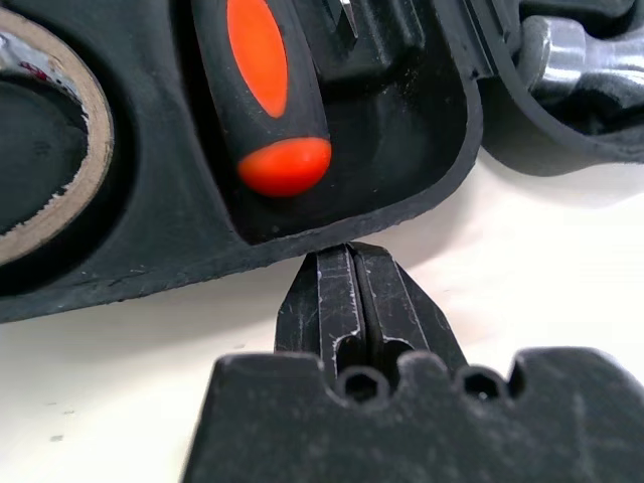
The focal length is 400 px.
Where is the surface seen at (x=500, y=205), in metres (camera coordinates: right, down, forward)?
(0.061, -0.012, 0.131)

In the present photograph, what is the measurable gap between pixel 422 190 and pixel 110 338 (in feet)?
0.292

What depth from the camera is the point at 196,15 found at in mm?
99

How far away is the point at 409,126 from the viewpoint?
12.1cm

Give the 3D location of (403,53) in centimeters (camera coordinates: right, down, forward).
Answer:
(2.5, -5.5, 11.5)

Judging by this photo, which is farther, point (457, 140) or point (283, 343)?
point (457, 140)

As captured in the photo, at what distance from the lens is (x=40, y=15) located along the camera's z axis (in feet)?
0.301

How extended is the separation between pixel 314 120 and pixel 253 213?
29mm

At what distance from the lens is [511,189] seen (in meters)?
0.134

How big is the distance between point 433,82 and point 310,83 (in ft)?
0.124

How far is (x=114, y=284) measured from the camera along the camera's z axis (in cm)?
8.3

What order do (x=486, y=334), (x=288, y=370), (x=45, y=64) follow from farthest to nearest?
(x=486, y=334), (x=45, y=64), (x=288, y=370)

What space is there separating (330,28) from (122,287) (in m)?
0.092

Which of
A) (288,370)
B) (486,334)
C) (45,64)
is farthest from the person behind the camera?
(486,334)

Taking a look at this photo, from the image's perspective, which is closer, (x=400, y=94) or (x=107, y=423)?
(x=107, y=423)

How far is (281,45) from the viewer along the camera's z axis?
0.100 m

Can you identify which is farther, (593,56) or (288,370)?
(593,56)

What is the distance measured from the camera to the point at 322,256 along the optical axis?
88 millimetres

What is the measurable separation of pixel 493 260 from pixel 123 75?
0.116m

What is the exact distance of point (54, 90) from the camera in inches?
3.82

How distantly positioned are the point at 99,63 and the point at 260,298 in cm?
7.0

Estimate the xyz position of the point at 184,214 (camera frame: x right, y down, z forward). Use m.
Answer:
(-0.030, -0.006, 0.091)

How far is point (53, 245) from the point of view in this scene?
8.0cm
